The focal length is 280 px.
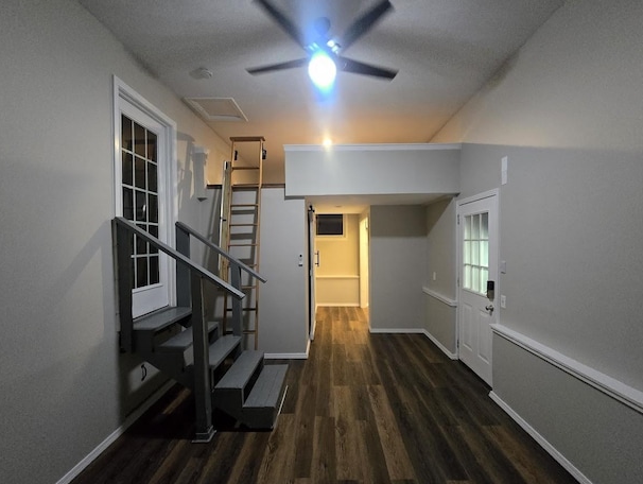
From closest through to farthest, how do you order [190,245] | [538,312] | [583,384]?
[583,384] < [538,312] < [190,245]

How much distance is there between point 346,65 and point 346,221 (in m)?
4.48

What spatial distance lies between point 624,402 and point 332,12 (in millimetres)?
2877

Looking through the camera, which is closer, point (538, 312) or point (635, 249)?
point (635, 249)

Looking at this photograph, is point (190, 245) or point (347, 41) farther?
point (190, 245)

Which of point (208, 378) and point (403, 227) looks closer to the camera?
point (208, 378)

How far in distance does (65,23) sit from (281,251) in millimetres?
2565

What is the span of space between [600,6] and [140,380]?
408 cm

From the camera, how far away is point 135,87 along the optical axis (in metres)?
2.46

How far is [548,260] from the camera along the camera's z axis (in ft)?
6.53

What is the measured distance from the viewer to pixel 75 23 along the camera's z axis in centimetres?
189

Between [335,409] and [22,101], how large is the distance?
2.96m

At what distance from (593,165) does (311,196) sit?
2.64 m

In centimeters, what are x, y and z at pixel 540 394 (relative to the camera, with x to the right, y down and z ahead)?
(158, 109, 198)

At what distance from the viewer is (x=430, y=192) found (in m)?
3.51

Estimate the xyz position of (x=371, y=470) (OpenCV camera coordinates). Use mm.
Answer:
(326, 1471, 1791)

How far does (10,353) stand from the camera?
1.43 meters

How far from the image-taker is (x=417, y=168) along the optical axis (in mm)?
3495

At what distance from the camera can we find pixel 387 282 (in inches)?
182

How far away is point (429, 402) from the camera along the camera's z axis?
8.37 ft

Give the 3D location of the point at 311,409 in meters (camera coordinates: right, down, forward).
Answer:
(-0.09, 1.49, 2.50)

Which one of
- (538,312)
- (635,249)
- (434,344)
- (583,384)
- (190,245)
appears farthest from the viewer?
(434,344)

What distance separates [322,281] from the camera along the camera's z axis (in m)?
6.64
